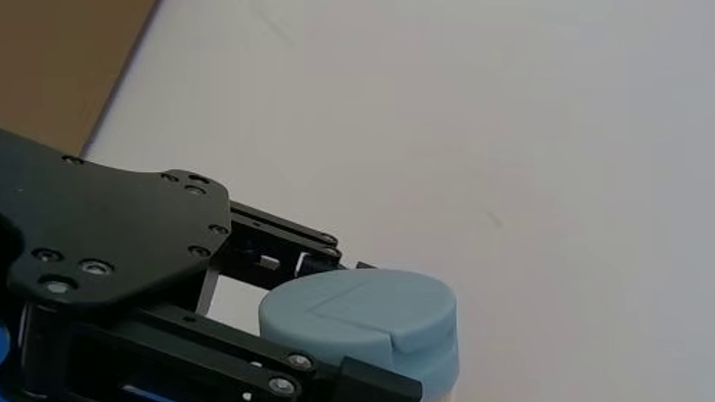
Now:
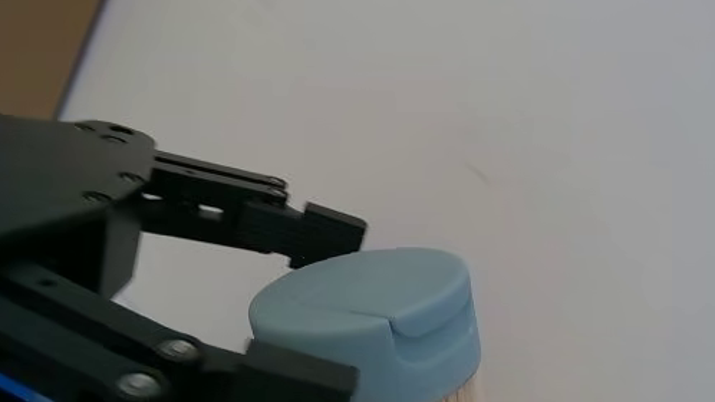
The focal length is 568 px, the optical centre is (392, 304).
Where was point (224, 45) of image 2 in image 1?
[251, 82]
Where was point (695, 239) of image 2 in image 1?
[700, 282]
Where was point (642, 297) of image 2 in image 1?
[648, 337]
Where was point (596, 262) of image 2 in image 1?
[604, 301]
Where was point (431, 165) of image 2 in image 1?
[446, 203]
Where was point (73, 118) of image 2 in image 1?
[103, 145]
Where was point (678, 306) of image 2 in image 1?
[683, 347]
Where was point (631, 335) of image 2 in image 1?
[637, 373]
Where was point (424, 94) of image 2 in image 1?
[441, 135]
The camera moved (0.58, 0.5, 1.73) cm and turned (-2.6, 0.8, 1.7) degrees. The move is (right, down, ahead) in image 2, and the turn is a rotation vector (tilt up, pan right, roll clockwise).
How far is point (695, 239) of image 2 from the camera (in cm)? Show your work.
Match in image 1: (700, 282)
Lens distortion: small
Without the rotation = (700, 282) rotated by (2.6, -0.8, -1.7) degrees = (690, 247)
Disparity in y = 247 − 239 = 8 px, too small to triangulate
Depth ≈ 40.6 cm
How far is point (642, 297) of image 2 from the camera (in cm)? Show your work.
Match in image 1: (648, 337)
Lens distortion: small
Without the rotation = (648, 337) rotated by (2.6, -0.8, -1.7) degrees = (639, 304)
Disparity in y = 304 − 297 = 7 px, too small to triangulate
Depth ≈ 42.2 cm
